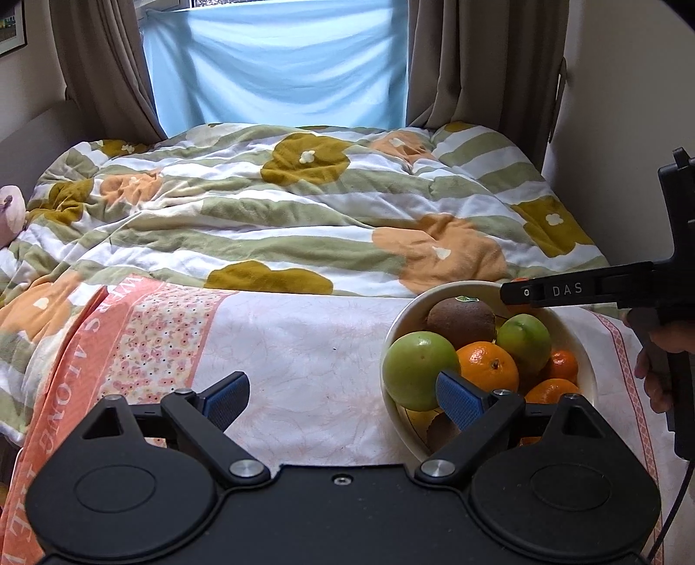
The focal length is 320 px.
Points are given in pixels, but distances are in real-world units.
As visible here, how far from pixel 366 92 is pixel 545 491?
1460mm

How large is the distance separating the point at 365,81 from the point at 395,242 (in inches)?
37.52

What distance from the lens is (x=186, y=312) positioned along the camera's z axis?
0.316m

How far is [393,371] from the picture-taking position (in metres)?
0.207

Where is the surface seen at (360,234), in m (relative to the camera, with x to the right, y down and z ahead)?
(0.037, -0.139, 0.655)

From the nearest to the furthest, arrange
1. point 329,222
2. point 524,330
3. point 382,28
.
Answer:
point 524,330, point 329,222, point 382,28

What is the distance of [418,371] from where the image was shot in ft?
0.652

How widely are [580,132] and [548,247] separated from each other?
628mm

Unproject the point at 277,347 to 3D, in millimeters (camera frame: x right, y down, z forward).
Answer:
(-60, 42, 291)

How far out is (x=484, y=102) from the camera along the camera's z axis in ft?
2.980

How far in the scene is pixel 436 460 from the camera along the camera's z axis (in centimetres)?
6.5

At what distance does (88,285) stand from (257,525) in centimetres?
83.3

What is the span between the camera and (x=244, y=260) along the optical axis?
0.647 metres

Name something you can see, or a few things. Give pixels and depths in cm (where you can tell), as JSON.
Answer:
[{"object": "cloth", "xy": [304, 348], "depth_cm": 29.1}, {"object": "cream bowl", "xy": [398, 330]}, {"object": "kiwi", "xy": [461, 320], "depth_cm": 25.9}, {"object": "flowered striped duvet", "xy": [304, 217], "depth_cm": 71.3}]

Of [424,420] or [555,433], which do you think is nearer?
[555,433]

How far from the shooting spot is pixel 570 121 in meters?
0.850

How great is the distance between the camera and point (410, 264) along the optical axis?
0.606 m

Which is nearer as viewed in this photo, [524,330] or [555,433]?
[555,433]
